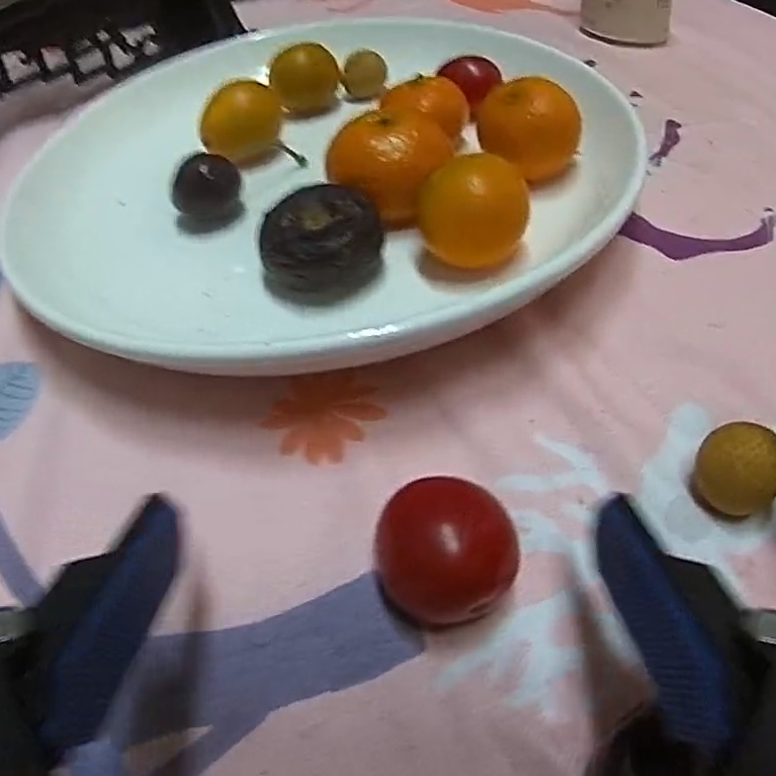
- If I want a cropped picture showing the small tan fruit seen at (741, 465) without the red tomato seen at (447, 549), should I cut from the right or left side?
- left
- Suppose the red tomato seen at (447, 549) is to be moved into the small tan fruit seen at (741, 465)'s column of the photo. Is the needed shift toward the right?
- yes
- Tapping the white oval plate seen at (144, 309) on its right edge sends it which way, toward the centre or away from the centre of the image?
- away from the centre
